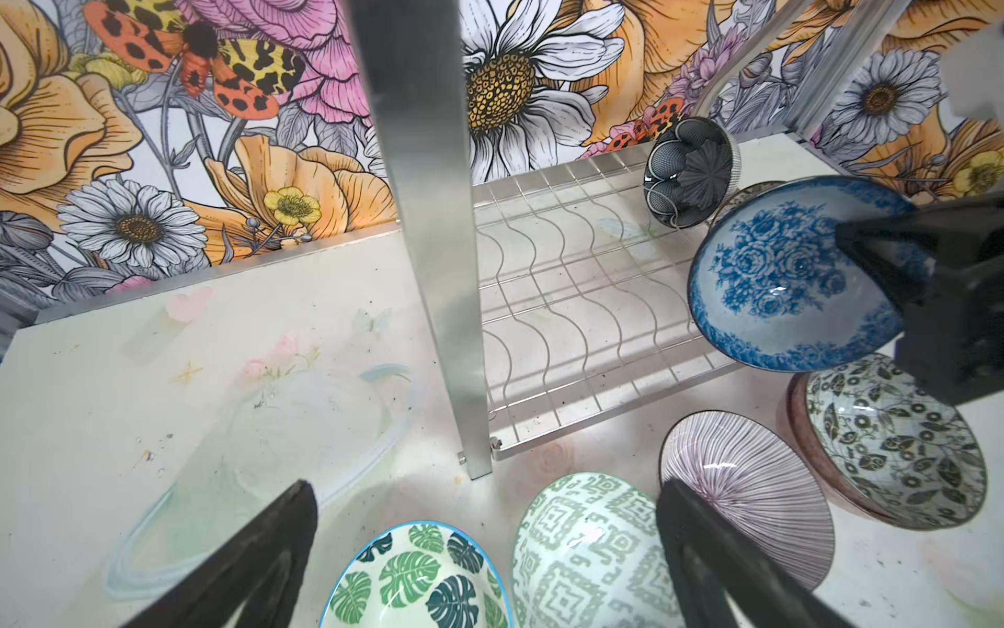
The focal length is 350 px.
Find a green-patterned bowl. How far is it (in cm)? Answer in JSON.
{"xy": [423, 579], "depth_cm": 26.5}
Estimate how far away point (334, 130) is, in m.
0.405
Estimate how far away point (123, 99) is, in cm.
32.7
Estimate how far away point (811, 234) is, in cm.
22.9
